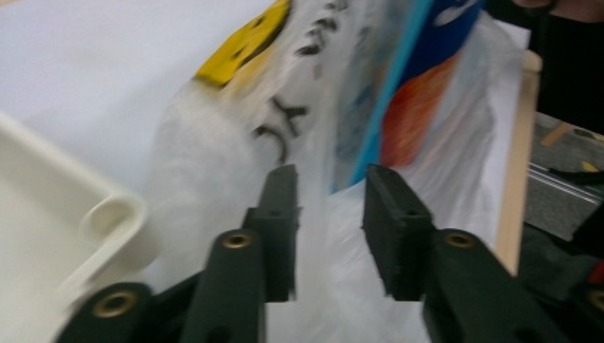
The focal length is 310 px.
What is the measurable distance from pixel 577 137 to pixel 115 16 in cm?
179.8

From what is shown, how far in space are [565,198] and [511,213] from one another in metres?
1.262

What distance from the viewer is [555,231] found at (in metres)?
1.081

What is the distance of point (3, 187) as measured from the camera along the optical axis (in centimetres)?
19.0

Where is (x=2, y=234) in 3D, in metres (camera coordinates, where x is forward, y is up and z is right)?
(0.174, -0.036, -0.169)

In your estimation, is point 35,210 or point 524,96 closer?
point 35,210

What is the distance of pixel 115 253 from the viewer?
0.321 feet

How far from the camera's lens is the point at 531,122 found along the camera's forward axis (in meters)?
0.319

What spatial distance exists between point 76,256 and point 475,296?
0.197 m

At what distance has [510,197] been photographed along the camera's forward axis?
0.831 ft

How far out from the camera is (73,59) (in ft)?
0.913

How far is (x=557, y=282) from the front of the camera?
27.7 cm

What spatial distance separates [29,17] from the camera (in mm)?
307

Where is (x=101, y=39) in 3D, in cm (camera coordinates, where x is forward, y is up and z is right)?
(30.1, 12.9, -19.6)

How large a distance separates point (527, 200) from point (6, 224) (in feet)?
4.618

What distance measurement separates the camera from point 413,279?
7.6 centimetres

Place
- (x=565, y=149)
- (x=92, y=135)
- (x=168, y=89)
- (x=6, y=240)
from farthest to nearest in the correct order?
(x=565, y=149) > (x=168, y=89) > (x=92, y=135) > (x=6, y=240)

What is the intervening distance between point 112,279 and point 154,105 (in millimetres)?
188

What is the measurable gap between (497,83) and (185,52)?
0.327m

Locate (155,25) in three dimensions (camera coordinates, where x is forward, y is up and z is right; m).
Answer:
(0.328, 0.156, -0.156)

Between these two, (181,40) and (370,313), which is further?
(181,40)

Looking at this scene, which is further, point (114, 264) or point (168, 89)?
point (168, 89)

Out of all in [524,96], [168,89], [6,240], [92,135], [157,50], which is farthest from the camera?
[524,96]
